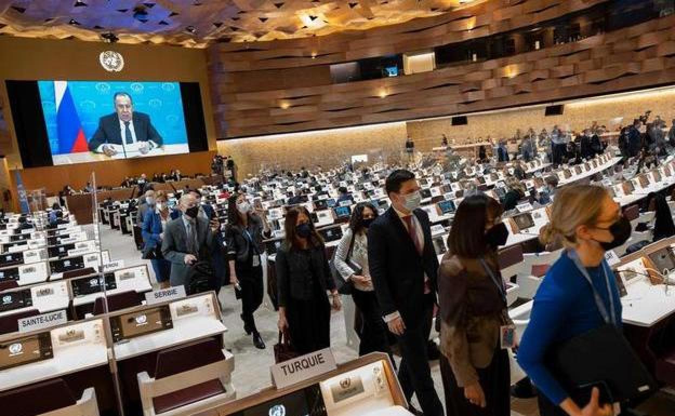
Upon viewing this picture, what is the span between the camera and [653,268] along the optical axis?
3.58 m

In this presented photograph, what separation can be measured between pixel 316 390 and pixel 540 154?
18040 millimetres

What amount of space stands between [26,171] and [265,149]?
39.3 feet

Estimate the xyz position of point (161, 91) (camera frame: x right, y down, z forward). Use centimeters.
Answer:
(-912, -604, 2559)

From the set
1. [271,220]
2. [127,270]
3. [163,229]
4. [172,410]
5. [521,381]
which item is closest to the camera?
[172,410]

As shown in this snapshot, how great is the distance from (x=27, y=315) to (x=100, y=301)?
588mm

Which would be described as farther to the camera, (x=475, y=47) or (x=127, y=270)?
(x=475, y=47)

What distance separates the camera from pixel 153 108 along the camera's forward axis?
25.2 m

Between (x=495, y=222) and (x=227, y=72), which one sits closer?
(x=495, y=222)

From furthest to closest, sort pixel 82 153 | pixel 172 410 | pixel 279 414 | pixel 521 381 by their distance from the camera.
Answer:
1. pixel 82 153
2. pixel 521 381
3. pixel 172 410
4. pixel 279 414

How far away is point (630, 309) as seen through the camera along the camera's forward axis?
3047mm

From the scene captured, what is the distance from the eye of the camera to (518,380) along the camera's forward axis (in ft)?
12.2

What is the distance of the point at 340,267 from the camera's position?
12.1 feet

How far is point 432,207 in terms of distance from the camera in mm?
8305

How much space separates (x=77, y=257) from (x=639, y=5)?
19.6m

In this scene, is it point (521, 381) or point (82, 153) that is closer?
point (521, 381)

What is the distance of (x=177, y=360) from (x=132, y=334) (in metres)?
0.87

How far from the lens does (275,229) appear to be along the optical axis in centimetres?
860

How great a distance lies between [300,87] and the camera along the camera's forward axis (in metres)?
27.8

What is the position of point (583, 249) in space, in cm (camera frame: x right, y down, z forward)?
(79, 13, 158)

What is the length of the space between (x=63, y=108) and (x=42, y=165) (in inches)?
108

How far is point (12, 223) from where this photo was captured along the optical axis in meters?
14.2

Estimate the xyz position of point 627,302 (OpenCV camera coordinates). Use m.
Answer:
(1.87, 0.61, 3.18)
